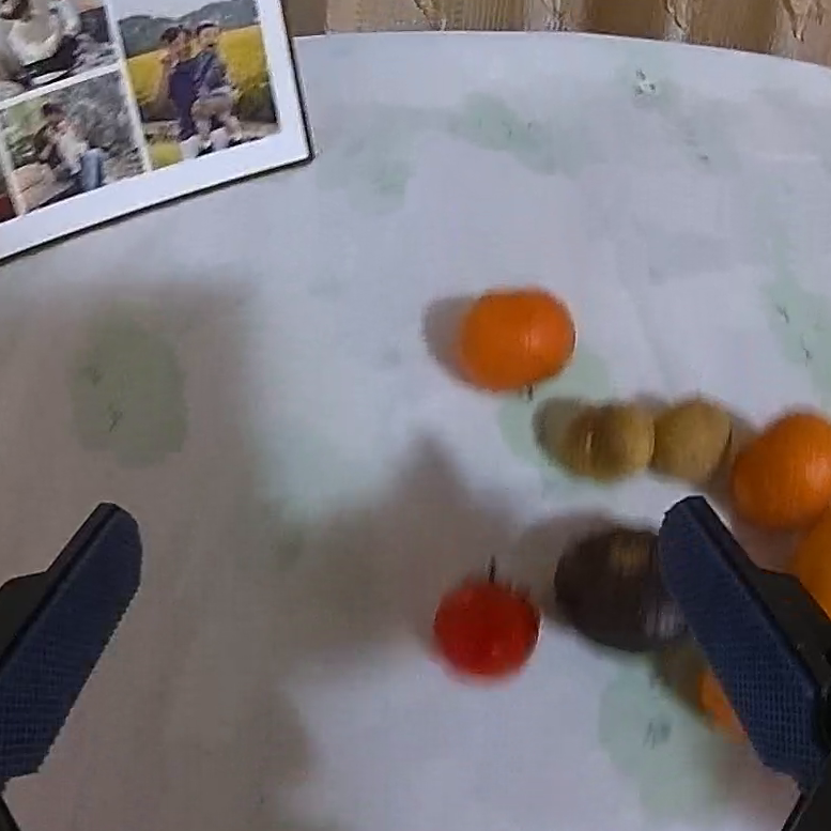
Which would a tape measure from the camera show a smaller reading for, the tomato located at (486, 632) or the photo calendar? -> the tomato
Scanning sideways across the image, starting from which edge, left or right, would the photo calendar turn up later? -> right
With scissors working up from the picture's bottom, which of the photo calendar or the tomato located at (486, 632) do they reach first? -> the tomato
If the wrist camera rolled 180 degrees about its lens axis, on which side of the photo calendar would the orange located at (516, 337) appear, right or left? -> left
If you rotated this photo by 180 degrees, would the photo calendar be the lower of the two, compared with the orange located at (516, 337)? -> yes
